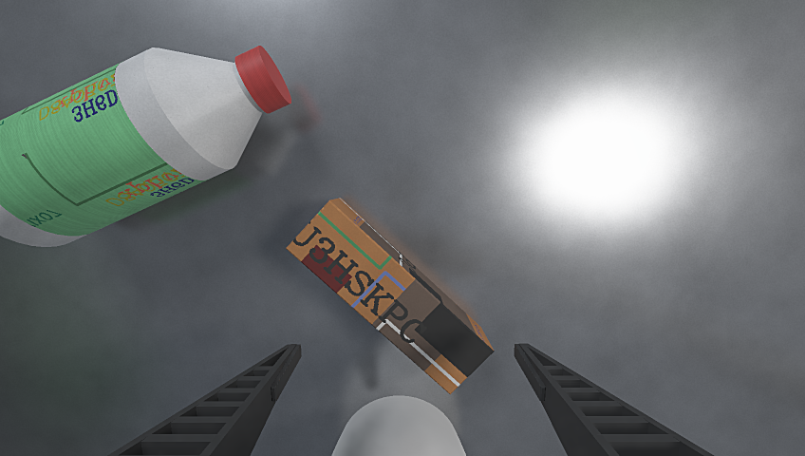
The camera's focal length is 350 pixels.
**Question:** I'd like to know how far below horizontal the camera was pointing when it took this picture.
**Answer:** 83°

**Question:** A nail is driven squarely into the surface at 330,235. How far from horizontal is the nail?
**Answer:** 90°

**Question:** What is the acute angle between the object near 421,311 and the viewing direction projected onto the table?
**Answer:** 47°

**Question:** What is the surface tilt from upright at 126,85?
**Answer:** 72°

